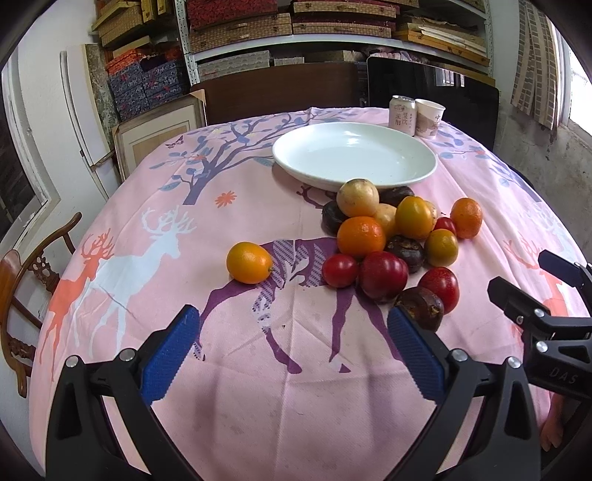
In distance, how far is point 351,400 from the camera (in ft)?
0.405

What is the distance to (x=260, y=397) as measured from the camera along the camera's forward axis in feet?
0.429

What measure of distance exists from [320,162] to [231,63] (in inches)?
42.32

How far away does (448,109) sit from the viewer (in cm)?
104.9

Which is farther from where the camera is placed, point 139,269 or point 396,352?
point 139,269

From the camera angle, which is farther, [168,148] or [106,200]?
[106,200]

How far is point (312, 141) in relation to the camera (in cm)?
38.4

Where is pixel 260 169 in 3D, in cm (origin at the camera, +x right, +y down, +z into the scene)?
(-5.1, -11.9, 34.8)

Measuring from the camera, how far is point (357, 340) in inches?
6.14

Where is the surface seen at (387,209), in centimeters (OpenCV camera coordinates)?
(9.5, -3.4, 21.2)

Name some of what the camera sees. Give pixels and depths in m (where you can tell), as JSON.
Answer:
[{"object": "wooden chair", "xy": [9, 276]}, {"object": "empty white plate", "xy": [355, 157], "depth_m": 0.346}]

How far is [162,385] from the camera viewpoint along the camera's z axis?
6.3 centimetres

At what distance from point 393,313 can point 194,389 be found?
149 millimetres

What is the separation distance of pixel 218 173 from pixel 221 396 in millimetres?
334

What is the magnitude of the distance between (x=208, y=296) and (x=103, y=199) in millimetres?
1407

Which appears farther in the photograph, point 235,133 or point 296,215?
point 235,133

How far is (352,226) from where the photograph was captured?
0.187 metres

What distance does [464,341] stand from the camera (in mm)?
134
